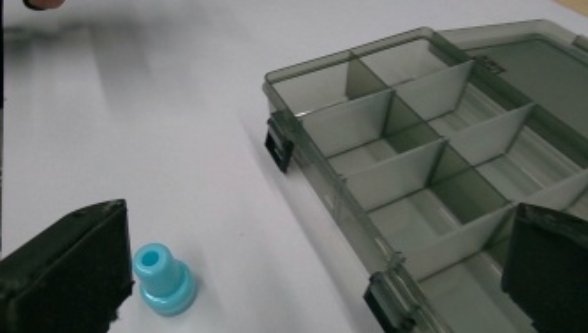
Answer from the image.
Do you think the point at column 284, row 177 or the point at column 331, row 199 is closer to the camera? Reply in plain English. The point at column 331, row 199 is in front.
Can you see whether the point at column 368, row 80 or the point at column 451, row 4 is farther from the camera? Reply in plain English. The point at column 451, row 4 is further away.
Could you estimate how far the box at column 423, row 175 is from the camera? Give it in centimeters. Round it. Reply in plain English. That's 22 cm.
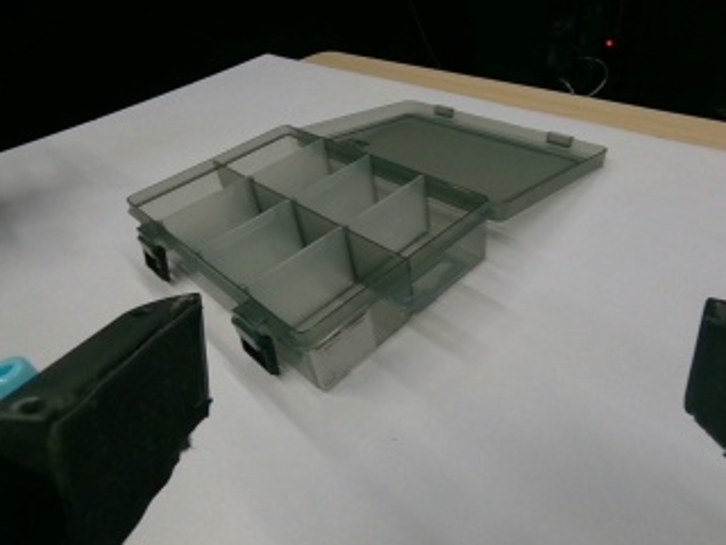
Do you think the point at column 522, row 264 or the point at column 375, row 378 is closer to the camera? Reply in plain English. The point at column 375, row 378 is in front.
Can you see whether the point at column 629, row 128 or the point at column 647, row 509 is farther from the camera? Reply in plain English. The point at column 629, row 128 is further away.
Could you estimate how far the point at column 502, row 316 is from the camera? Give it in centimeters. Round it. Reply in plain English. That's 25 cm.
